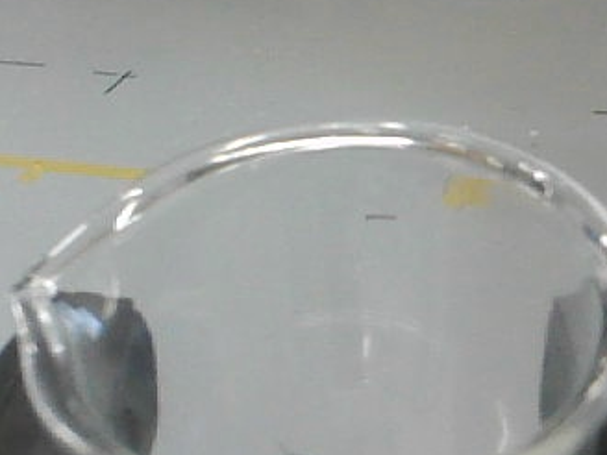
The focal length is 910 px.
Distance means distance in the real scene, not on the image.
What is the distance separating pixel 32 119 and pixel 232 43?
61.4 cm

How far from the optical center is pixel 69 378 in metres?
0.102

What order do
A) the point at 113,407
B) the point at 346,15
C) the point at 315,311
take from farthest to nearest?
the point at 346,15 → the point at 315,311 → the point at 113,407

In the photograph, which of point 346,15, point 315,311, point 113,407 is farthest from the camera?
point 346,15

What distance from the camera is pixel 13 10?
285.5 centimetres

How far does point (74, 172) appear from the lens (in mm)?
2060

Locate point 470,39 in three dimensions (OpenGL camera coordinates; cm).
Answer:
(47.8, 53.6, -254.8)

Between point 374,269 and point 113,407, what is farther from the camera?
point 374,269

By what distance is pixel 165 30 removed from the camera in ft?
8.785

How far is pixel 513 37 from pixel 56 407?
2590mm

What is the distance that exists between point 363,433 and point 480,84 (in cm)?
228.7

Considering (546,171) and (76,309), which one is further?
(546,171)

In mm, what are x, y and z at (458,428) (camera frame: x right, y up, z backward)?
(19, -25, -118)

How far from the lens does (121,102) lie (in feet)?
7.627

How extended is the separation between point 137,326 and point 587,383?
0.174ft

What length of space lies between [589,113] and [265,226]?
2.177m

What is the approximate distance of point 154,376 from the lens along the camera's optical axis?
114 mm

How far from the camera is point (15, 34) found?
2.695 metres

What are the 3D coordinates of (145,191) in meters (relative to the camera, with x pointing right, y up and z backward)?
(-0.021, 0.005, -0.126)

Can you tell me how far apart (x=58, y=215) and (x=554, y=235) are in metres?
1.895

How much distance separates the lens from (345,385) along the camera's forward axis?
123 millimetres

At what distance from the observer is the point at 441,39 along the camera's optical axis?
255.6 cm

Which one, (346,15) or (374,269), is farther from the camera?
(346,15)
